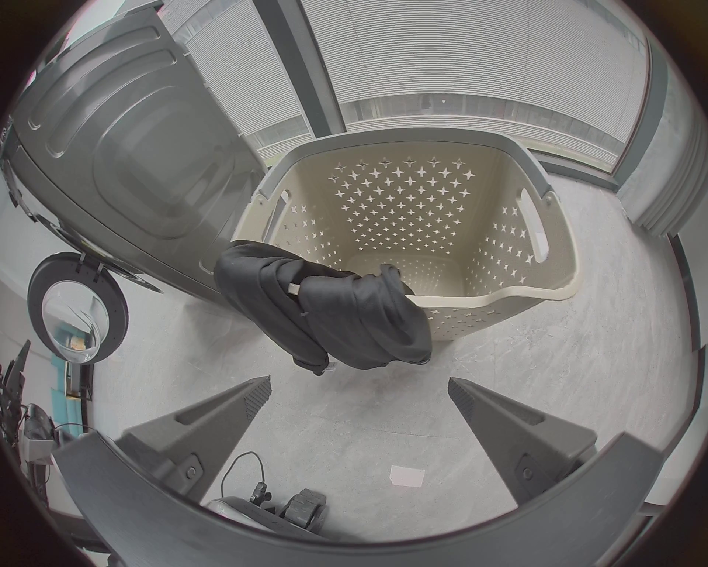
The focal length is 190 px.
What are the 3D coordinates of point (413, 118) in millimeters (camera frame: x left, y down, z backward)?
(-237, -647, -587)

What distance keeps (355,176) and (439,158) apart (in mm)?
149

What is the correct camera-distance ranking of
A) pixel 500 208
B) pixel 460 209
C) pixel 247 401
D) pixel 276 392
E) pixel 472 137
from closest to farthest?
pixel 247 401
pixel 472 137
pixel 500 208
pixel 460 209
pixel 276 392

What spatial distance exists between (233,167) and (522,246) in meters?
0.577

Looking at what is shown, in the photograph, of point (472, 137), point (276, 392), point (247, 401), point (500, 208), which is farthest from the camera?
point (276, 392)

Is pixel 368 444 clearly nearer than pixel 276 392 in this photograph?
Yes

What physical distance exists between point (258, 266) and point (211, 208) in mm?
291

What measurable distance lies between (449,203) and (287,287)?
1.077ft

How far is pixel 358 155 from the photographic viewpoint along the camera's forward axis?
0.924ft

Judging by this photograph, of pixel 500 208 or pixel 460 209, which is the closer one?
pixel 500 208

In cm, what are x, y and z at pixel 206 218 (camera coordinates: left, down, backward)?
(30.1, -13.1, -31.9)

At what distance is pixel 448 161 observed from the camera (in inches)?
9.96

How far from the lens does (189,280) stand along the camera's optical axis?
0.971ft

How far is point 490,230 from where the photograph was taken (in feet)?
0.971

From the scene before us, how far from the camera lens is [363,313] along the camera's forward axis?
6.95 inches

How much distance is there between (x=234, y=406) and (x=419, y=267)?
0.509 metres

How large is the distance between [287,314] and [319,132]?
2.192 ft

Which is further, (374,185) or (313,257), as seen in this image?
(313,257)

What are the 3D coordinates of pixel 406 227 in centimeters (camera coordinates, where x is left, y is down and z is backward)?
(-12.2, -12.8, -42.7)

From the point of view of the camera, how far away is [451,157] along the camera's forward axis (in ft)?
0.809

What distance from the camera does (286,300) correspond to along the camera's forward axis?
0.602 feet

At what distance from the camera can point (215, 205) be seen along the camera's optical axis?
334 mm

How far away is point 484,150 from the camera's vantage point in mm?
211
